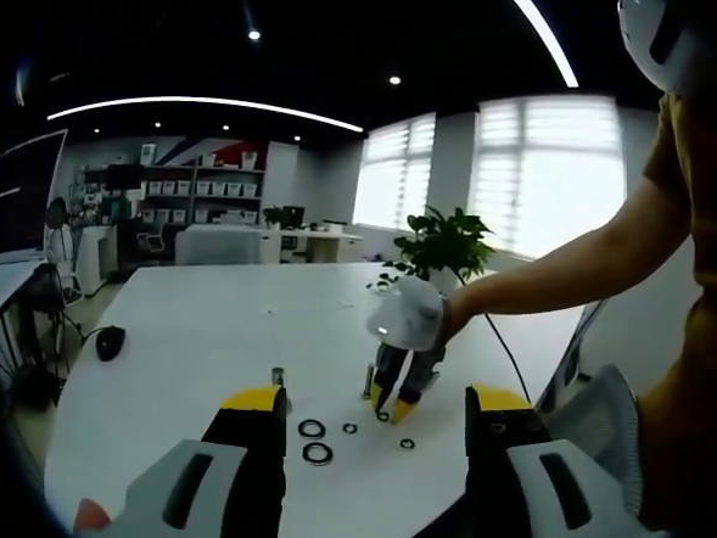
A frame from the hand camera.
Q1. Depth reading at the surface at (x=452, y=429)? I need it in centimetres. Format: JSON
A1. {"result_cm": 29.7}

Q2. Which one is closer to the lens, the surface at (x=373, y=332) or the surface at (x=209, y=237), in this image? Format: JSON
A2. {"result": "surface at (x=373, y=332)"}

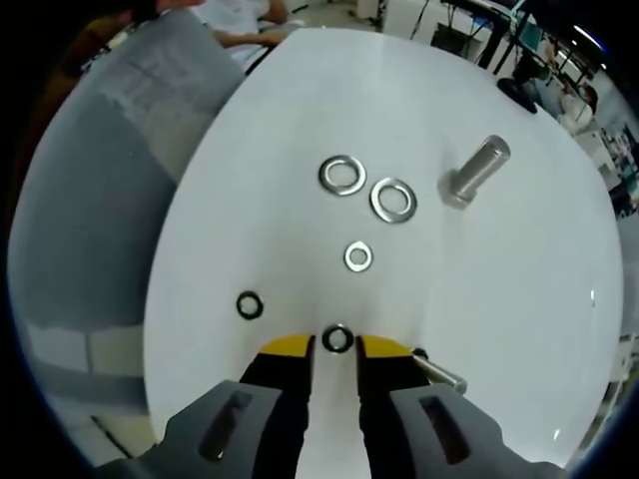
Q3. Depth reading at the surface at (x=459, y=88)? I need it in centimetres. Format: JSON
A3. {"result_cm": 19.5}

Q4. Which one is closer to the lens, the surface at (x=316, y=365) or the surface at (x=399, y=88), in this image? Format: JSON
A4. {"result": "surface at (x=316, y=365)"}

